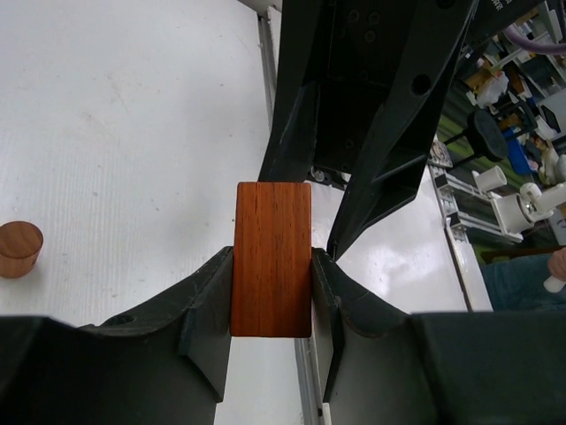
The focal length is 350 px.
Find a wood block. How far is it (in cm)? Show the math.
Location: (271, 239)
Edges: (271, 182), (271, 336)
Span in the image = 336 − 182 = 154 px
Physical span ≈ 5.8 cm
Depth = focal length × physical span / span in the image = 350 × 5.8 / 154 = 13.2 cm
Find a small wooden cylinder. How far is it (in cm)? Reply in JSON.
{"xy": [20, 236], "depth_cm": 24.4}
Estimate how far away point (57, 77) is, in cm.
36.4
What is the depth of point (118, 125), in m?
0.391
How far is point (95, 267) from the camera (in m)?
0.321
